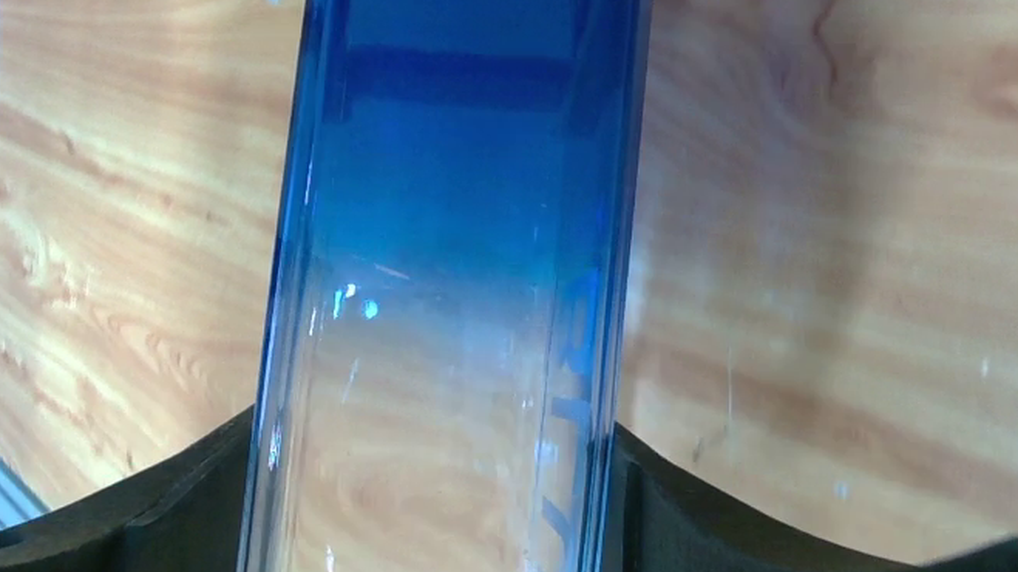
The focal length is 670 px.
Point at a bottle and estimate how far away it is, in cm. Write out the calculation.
Position in the image: (454, 354)
Edge pixels: (268, 320), (617, 358)
Apparent span = √((617 - 268)² + (358 - 320)²) = 351 px
Physical span ≈ 6.2 cm
Distance from the camera = focal length · physical span / apparent span = 670 · 6.2 / 351 = 11.8 cm
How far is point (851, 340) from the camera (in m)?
0.177
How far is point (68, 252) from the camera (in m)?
0.423
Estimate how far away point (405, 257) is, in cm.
11.6
